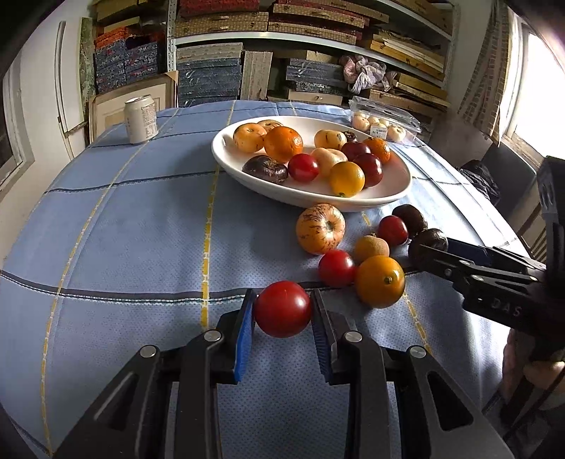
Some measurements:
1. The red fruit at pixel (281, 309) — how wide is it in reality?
Close to 1.2 inches.
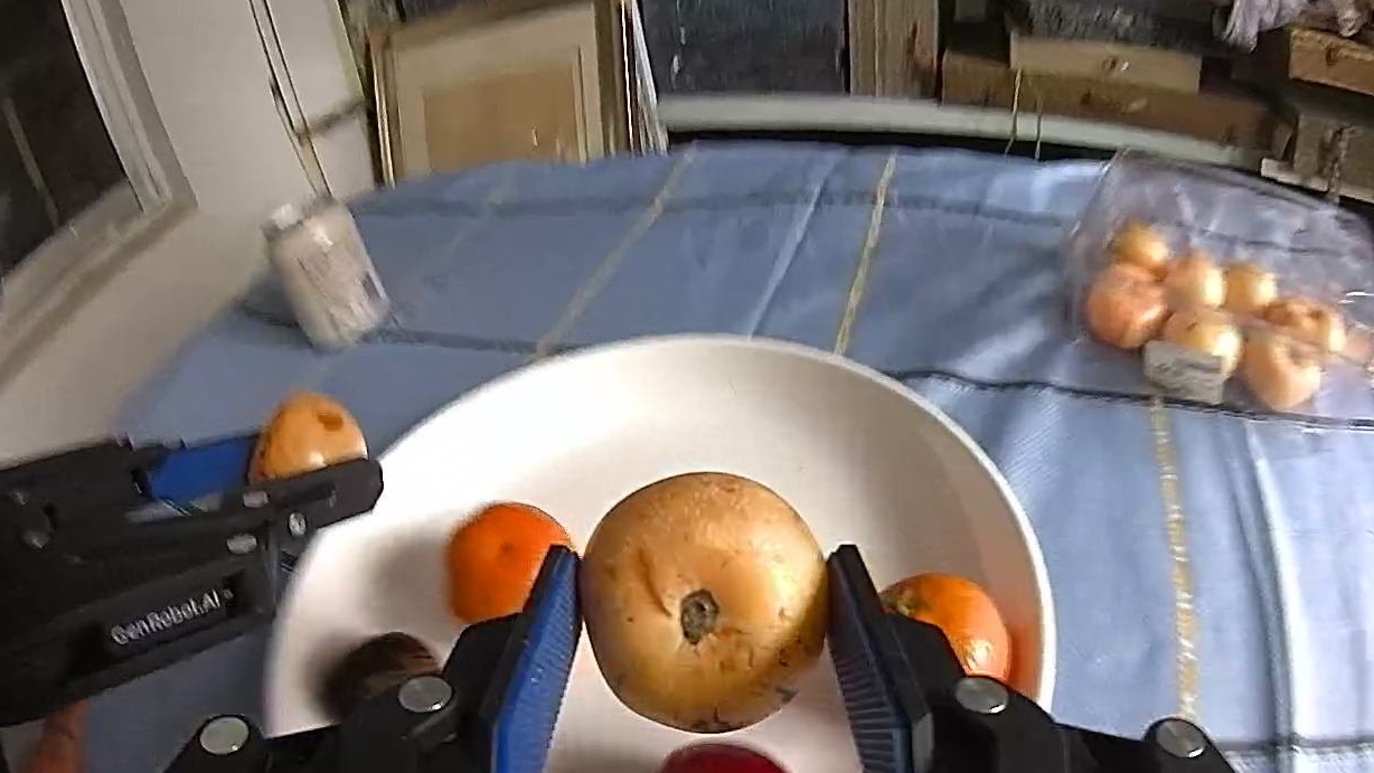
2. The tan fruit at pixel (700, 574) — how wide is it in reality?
Close to 1.6 inches.
